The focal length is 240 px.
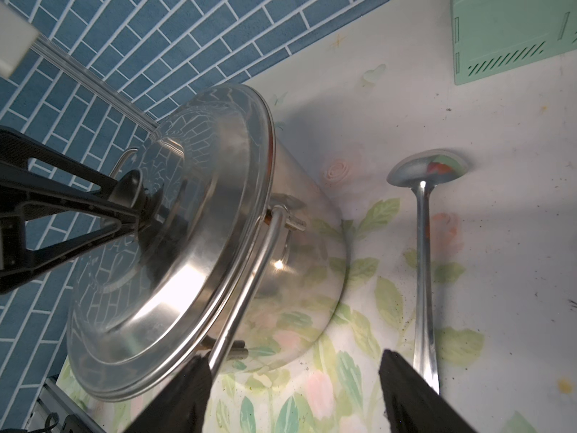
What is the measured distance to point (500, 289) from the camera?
0.203m

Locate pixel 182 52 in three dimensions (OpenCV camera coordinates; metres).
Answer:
(-0.264, -0.378, 0.617)

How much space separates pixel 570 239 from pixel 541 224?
0.019 m

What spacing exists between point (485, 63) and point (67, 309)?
3.175ft

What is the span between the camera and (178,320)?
146 millimetres

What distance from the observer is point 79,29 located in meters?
0.600

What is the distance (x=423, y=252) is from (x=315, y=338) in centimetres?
14.0

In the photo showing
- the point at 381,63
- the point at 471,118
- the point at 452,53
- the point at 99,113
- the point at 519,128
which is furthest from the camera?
the point at 99,113

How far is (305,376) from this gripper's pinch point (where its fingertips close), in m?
0.202

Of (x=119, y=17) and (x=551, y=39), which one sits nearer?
(x=551, y=39)

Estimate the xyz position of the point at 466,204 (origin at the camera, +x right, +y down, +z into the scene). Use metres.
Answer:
(0.177, -0.011, 0.243)

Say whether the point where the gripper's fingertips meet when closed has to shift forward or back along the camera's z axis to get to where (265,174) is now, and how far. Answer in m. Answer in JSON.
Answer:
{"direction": "forward", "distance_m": 0.064}

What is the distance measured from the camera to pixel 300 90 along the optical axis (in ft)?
1.595

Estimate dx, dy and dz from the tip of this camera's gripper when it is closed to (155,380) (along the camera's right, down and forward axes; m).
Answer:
(-0.081, 0.038, 0.050)

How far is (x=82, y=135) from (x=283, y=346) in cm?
82.2

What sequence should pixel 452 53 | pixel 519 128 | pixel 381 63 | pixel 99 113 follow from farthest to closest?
pixel 99 113 → pixel 381 63 → pixel 452 53 → pixel 519 128

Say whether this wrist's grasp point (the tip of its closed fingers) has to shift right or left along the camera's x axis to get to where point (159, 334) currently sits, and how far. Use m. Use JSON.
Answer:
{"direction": "left", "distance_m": 0.081}

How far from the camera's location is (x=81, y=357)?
185 mm

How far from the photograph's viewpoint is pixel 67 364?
59.1 centimetres

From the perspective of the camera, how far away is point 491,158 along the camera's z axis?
24.7 centimetres

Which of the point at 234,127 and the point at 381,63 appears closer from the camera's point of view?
the point at 234,127

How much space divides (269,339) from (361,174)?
222 millimetres

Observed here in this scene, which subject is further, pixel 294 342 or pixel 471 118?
pixel 471 118

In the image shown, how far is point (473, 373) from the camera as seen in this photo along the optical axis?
19.2cm

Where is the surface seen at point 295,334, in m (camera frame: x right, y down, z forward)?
(0.007, 0.110, 0.241)

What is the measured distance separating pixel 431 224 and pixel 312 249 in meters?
0.131

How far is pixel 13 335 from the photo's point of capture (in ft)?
1.832
